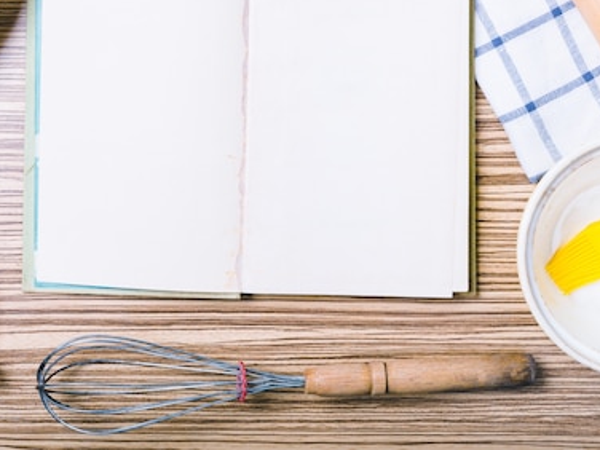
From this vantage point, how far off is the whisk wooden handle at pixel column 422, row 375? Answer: Relative to the camera, the whisk wooden handle at pixel column 422, row 375 sits at a depth of 782 mm.
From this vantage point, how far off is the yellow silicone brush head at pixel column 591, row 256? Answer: Relative to the camera, the yellow silicone brush head at pixel column 591, row 256 sits at a depth of 752 mm.
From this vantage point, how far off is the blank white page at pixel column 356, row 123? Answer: Relative to the camera, the blank white page at pixel column 356, row 123 sits at a depth of 790 mm.
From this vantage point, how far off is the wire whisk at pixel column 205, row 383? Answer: Relative to the camera, the wire whisk at pixel column 205, row 383 sits at a depth of 802 mm.
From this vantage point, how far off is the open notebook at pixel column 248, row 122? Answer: Relative to the camera, the open notebook at pixel column 248, row 122 sits at a depth of 792 mm.
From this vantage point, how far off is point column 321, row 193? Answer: Relative to the camera, point column 321, row 193 sits at a depth of 792 mm.
